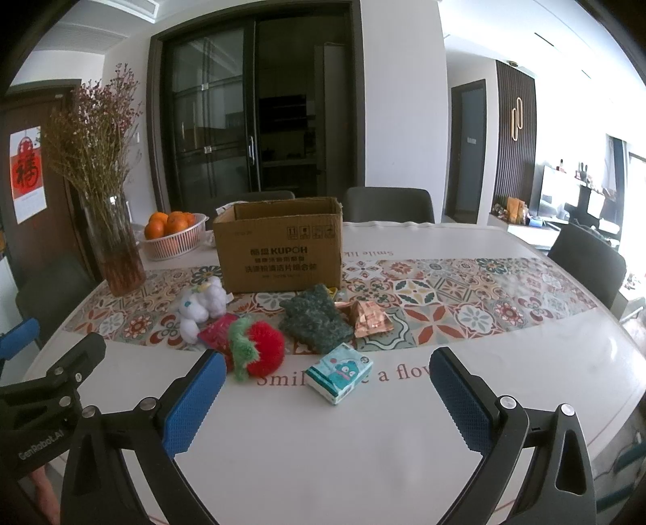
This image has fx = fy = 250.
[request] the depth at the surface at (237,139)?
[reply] 58.1 inches
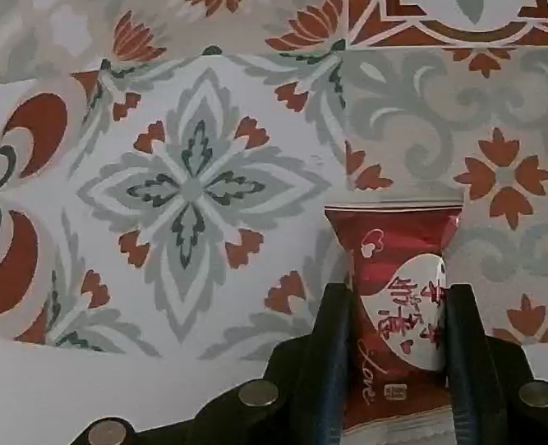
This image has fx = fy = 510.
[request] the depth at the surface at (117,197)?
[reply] 6.2 inches
